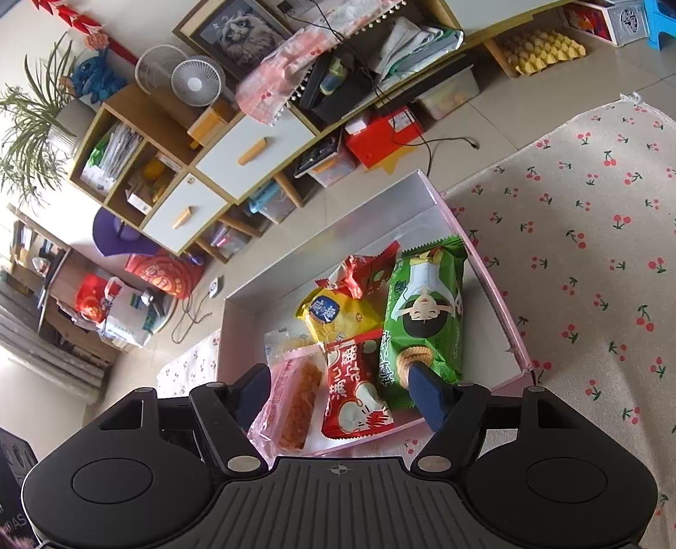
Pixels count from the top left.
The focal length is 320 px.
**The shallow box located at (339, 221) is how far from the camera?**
Its depth is about 0.297m.

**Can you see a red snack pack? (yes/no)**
yes

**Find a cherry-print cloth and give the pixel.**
(599, 252)

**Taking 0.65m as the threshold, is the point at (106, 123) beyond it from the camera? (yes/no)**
yes

